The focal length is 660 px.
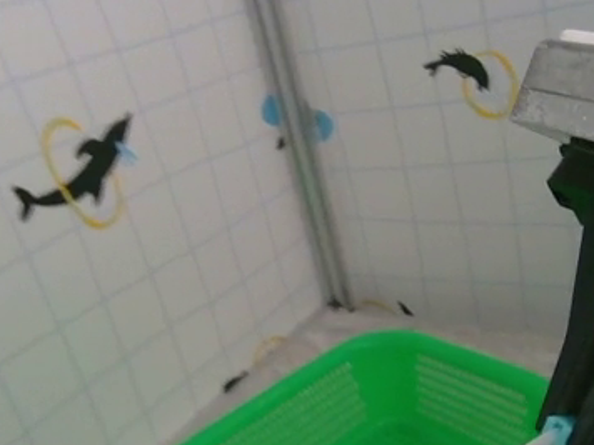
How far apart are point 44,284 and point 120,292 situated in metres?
0.098

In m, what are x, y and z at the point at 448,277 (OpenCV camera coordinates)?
(0.216, 0.080, 0.938)

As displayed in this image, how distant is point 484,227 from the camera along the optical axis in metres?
0.871

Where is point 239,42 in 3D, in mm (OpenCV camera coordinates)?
(-78, -242, 903)

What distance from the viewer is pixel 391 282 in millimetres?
1001

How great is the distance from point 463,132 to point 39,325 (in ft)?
1.814

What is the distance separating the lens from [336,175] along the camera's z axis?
98.0 centimetres

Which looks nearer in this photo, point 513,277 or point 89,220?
point 89,220

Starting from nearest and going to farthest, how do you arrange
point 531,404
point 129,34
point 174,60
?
point 531,404 → point 129,34 → point 174,60

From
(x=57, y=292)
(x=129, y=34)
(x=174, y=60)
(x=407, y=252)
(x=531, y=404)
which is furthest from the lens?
(x=407, y=252)

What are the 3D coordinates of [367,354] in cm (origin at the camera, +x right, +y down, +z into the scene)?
(7.5, 14.0, 68.9)

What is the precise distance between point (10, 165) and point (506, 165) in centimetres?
57.1

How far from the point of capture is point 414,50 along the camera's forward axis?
833 mm

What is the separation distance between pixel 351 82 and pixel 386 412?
44.5 cm

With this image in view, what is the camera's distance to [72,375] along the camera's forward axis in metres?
0.702

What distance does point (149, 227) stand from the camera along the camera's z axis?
785mm

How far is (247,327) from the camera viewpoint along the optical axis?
919 mm

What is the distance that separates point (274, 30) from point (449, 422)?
565 millimetres

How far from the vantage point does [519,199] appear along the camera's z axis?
2.713 feet

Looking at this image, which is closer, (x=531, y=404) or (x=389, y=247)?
(x=531, y=404)

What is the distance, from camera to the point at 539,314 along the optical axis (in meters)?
0.873

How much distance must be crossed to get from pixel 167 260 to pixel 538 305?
0.489m

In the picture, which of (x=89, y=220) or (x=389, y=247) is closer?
(x=89, y=220)
